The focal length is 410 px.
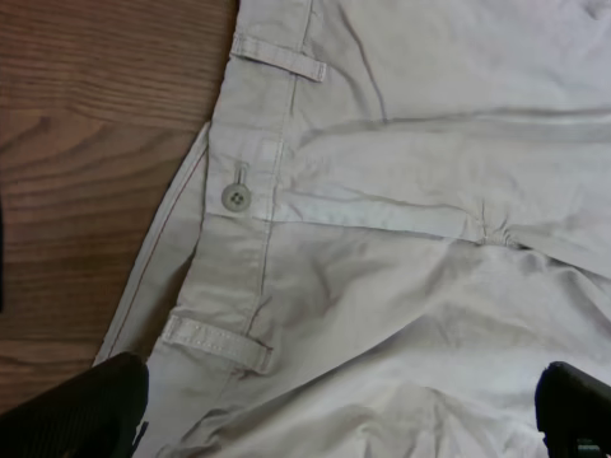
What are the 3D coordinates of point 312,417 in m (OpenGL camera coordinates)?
(0.005, -0.122, -0.266)

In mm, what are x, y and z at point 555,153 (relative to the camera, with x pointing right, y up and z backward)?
(207, 63, -323)

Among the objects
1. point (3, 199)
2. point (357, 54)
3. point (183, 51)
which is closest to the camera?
point (3, 199)

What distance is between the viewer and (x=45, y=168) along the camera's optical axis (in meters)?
0.240

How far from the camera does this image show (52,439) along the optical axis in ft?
0.230

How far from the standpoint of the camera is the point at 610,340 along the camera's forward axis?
33.0 centimetres

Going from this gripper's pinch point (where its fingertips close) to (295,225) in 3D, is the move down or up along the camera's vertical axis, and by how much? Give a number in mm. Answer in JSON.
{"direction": "up", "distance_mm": 36}

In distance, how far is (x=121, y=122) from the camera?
250 millimetres

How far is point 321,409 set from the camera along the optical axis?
0.268m

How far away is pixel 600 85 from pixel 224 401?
0.392 m

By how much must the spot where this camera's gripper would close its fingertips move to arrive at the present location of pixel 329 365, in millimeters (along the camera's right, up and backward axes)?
(7, -56, -176)

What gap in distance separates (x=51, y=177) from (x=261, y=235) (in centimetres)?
11.9

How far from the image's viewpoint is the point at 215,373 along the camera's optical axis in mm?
254

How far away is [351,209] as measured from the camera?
0.279m

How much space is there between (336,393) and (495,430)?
0.440ft

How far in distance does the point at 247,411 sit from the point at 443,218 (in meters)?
0.186

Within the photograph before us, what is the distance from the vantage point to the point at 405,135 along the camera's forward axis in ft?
0.956

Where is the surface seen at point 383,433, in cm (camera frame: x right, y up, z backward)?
(5.4, -14.0, -27.7)

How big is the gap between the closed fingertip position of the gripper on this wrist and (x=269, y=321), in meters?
0.173

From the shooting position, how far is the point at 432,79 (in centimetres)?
29.8

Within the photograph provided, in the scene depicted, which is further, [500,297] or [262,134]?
[500,297]

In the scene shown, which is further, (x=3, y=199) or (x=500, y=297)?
(x=500, y=297)

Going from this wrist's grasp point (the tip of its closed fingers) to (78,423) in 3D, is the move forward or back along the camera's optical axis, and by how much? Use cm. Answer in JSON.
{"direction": "back", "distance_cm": 1.9}

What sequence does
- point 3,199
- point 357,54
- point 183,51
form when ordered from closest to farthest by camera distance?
point 3,199 → point 183,51 → point 357,54

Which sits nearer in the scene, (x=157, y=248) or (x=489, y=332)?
(x=157, y=248)

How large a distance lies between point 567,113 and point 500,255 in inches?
5.45

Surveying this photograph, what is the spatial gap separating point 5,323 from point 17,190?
71mm
